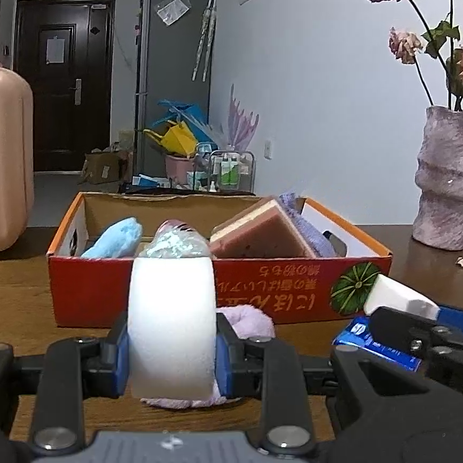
Operator: How wide is the white foam roll at (171,294), so I know how far to open the claw?
Robot: ~29 mm
Operator: What is the real-world size of the white foam roll at (171,294) at its longest?
Robot: ~50 mm
Operator: Estimate the distance that separates the red cardboard box at (331,287) and the white foam roll at (171,294).
Robot: ~267 mm
Operator: Which is closer to the camera if you compare the white foam roll at (171,294) and the red cardboard box at (331,287)?
Robot: the white foam roll
